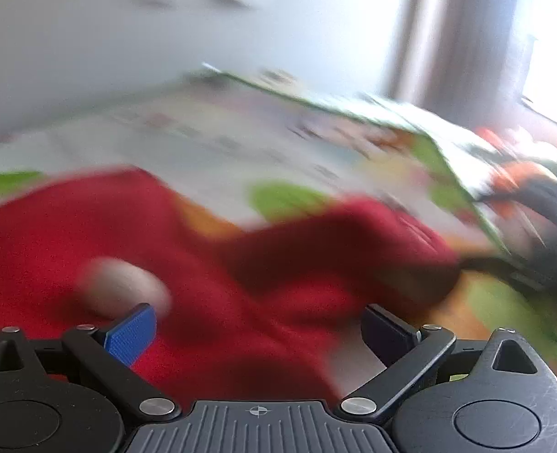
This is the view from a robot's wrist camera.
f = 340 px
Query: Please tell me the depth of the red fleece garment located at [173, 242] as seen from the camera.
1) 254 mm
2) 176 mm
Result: 1) 254 mm
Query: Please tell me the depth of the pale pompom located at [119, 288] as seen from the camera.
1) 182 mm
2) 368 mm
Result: 1) 182 mm
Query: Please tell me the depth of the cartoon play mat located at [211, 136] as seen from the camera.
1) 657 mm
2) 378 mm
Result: 1) 657 mm
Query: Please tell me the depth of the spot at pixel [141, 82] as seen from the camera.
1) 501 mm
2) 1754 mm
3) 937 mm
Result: 3) 937 mm
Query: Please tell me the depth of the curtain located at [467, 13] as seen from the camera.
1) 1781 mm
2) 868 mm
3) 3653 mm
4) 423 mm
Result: 1) 1781 mm
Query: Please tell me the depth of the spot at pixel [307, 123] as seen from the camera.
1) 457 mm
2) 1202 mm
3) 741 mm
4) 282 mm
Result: 3) 741 mm
